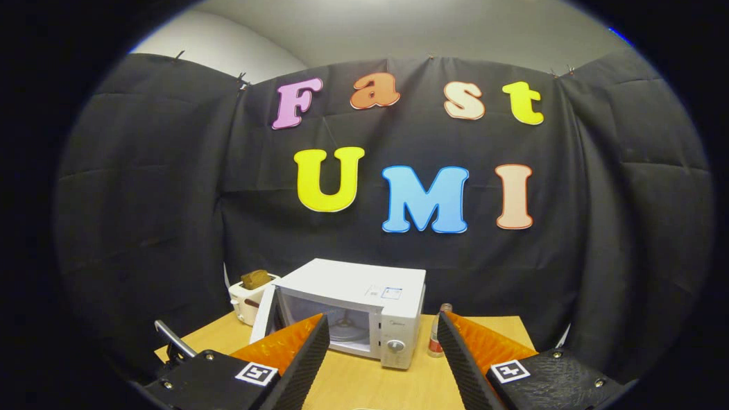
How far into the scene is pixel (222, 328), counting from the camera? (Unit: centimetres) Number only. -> 60.1
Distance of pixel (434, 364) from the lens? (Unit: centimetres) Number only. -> 45.5
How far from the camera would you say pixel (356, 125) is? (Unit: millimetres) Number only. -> 933
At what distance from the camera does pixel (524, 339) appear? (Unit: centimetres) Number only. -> 47.1
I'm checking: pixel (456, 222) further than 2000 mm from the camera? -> no
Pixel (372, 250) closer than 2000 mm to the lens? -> yes
